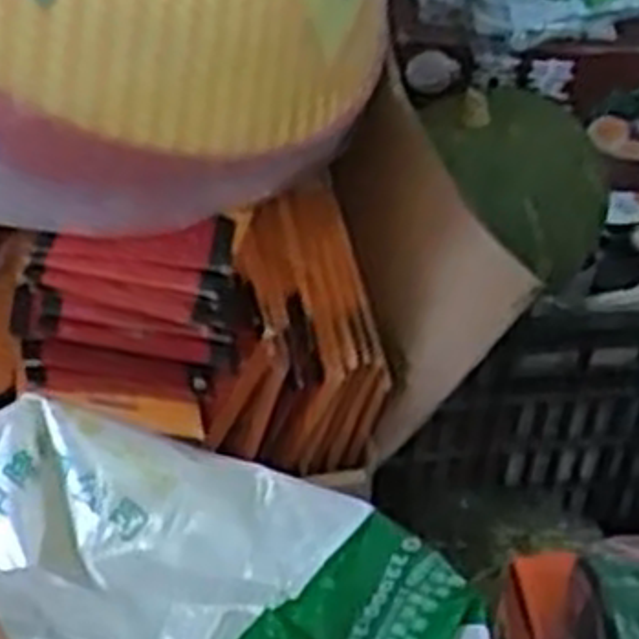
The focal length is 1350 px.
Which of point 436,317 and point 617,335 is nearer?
point 436,317

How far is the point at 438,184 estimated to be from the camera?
2.636ft

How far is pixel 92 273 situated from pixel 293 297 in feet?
0.525

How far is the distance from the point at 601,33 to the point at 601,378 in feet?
0.832

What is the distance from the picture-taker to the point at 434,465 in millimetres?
1043

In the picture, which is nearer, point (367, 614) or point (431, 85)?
point (367, 614)

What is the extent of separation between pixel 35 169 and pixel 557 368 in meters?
0.453

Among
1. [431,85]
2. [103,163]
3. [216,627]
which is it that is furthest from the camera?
[431,85]

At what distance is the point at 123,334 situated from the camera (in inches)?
29.08

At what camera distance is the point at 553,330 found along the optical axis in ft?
3.128

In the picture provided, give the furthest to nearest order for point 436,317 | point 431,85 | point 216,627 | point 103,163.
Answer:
point 431,85
point 436,317
point 103,163
point 216,627

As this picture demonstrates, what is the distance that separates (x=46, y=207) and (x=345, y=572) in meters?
0.242

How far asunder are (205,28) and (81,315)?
0.169 m

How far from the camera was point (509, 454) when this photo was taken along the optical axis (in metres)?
1.069

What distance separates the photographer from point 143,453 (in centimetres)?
59.2

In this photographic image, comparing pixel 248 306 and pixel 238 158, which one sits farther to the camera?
pixel 248 306

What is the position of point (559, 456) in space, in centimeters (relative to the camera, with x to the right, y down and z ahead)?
(19.0, 10.9, 108.1)

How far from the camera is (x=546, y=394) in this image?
3.311 ft

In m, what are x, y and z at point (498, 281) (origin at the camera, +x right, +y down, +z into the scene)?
(0.101, -0.022, 0.760)

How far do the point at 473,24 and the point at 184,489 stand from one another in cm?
48.4

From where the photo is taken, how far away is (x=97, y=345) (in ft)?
2.427

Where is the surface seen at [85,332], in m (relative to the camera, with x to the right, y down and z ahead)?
(-0.129, 0.007, 0.735)

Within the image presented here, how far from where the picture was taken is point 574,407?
104.2 centimetres
